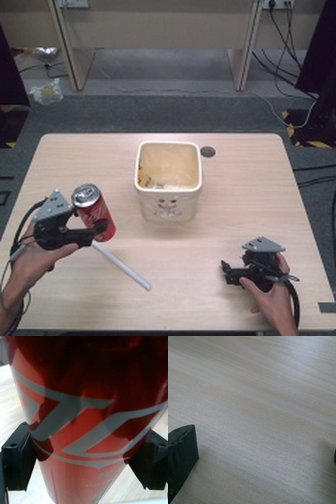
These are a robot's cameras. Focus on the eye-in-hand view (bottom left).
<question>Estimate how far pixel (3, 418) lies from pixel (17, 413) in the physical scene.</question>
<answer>31 millimetres</answer>
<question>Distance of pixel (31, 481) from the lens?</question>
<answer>221 millimetres</answer>
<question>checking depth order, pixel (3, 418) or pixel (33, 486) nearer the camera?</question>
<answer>pixel (33, 486)</answer>
